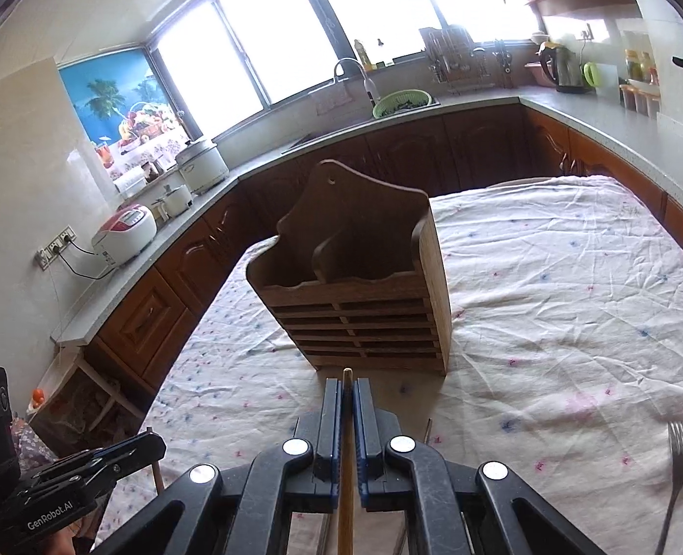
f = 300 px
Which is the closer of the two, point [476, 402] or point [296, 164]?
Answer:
That's point [476, 402].
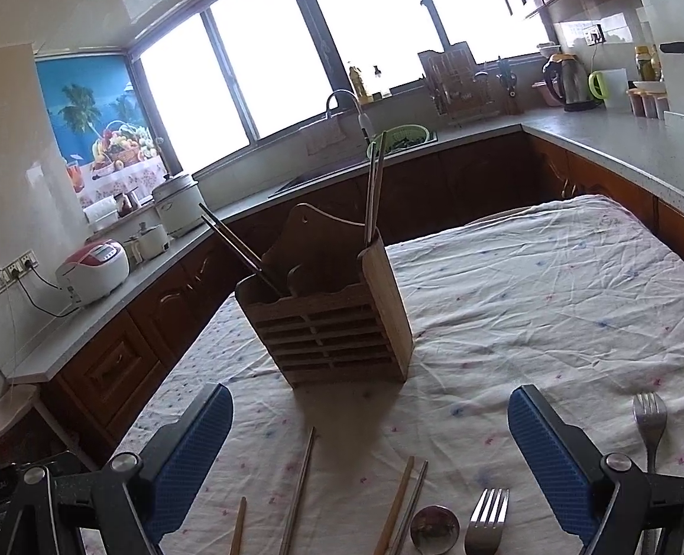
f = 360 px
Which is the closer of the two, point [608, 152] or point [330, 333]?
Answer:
That's point [330, 333].
